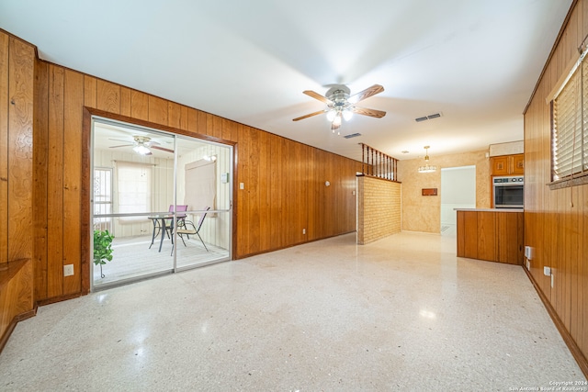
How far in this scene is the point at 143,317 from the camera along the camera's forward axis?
206 centimetres

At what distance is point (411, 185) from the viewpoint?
7348 millimetres

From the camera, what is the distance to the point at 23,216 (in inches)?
80.0

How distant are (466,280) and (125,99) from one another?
4.99m

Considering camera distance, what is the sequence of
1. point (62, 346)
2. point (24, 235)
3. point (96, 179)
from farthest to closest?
1. point (96, 179)
2. point (24, 235)
3. point (62, 346)

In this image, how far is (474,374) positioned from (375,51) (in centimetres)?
260

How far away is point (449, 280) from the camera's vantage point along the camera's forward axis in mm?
2914

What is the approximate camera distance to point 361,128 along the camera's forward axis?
433 cm

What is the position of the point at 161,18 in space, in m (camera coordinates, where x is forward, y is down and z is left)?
(1.78, -1.43, 1.07)

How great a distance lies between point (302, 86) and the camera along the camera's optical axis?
272cm

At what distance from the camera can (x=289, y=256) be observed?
426 centimetres

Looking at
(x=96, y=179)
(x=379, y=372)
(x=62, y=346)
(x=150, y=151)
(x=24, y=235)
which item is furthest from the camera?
(x=150, y=151)

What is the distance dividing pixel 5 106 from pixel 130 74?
108 cm

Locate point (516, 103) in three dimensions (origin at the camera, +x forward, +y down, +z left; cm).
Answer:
(318, -134, -321)

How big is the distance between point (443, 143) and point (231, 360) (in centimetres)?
609

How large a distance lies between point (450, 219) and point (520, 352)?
5926 millimetres

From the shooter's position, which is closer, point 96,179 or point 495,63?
point 495,63

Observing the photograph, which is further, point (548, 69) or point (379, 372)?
point (548, 69)

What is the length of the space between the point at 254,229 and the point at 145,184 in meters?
1.95

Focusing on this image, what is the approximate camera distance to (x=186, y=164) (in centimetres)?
359

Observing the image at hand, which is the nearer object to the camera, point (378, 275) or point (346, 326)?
point (346, 326)

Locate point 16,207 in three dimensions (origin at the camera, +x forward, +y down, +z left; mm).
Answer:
(1987, 108, 2505)

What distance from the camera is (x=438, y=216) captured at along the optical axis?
267 inches
